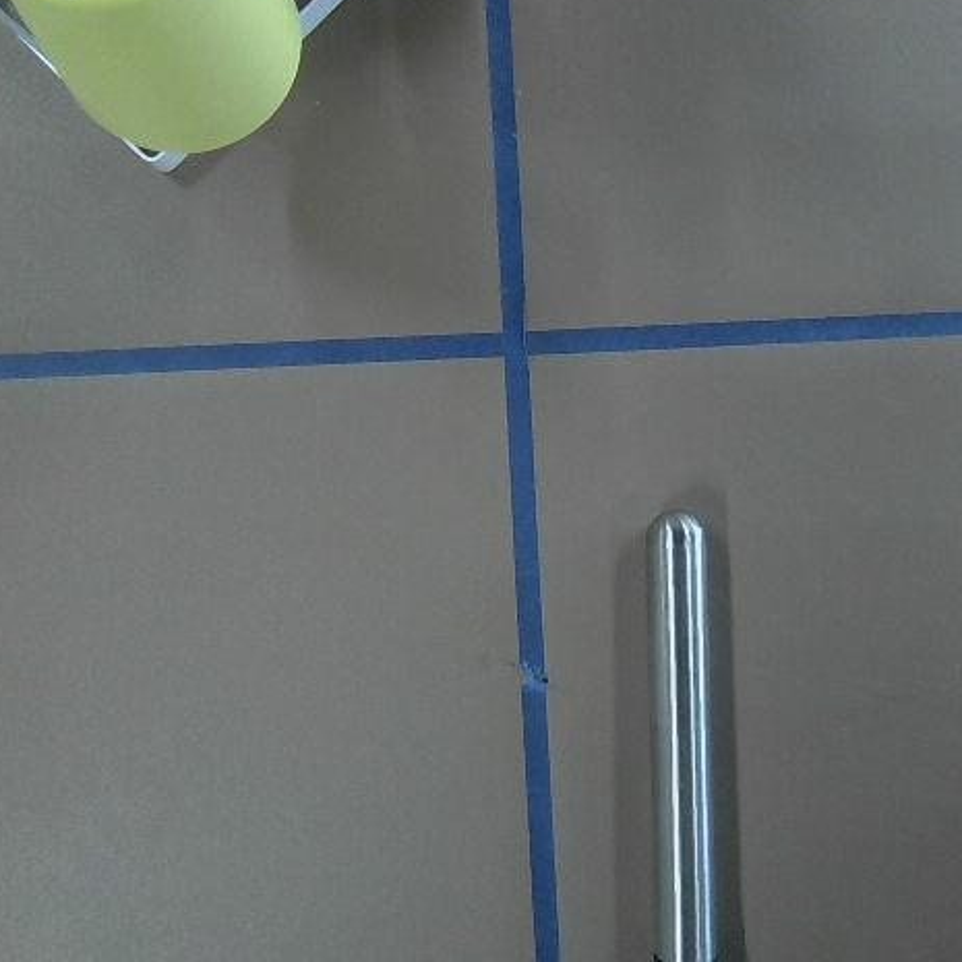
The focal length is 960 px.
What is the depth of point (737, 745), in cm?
39.3
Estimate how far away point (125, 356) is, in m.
0.382
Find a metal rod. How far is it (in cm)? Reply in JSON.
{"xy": [679, 621], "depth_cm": 37.8}
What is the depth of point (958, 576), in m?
0.397
